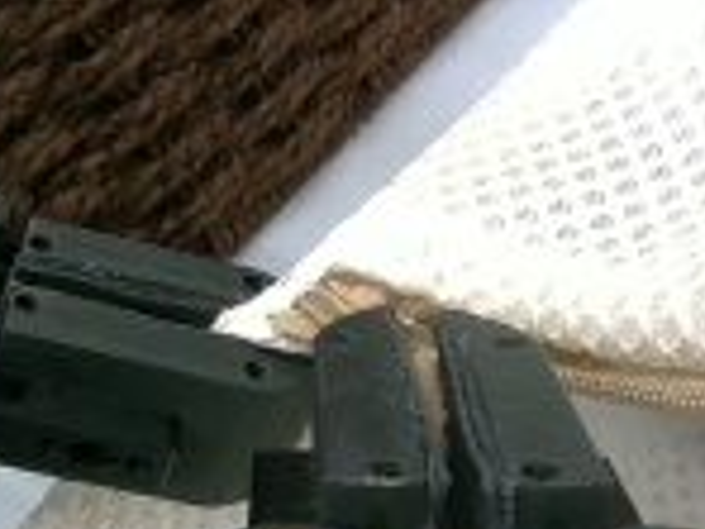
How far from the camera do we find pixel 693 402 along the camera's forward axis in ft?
0.286

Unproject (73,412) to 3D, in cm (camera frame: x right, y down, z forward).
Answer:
(-3.1, 1.7, 11.5)

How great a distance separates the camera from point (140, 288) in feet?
0.413

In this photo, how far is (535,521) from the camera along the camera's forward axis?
0.071 metres

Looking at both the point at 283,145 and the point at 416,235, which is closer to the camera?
the point at 416,235

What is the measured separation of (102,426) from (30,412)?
1.2cm

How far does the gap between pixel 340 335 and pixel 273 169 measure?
122 mm

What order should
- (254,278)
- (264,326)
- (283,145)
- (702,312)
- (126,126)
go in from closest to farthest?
(702,312), (264,326), (254,278), (126,126), (283,145)

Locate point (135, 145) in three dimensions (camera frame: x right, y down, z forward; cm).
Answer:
(-3.9, -2.1, 18.9)

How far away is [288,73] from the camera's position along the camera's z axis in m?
0.209

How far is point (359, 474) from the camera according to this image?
0.073 m

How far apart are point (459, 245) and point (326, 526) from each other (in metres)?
0.038

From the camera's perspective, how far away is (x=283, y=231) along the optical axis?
21.8 centimetres

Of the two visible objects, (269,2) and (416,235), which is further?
(269,2)

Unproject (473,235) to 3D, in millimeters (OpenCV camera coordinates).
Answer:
(12, -3, 103)

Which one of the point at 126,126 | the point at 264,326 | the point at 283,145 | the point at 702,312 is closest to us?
the point at 702,312

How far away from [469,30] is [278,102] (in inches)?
2.31

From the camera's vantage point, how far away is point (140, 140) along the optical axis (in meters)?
0.189

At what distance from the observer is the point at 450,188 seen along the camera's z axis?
0.360 feet

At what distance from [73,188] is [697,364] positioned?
0.126 m

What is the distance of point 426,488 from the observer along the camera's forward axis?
7.3 cm
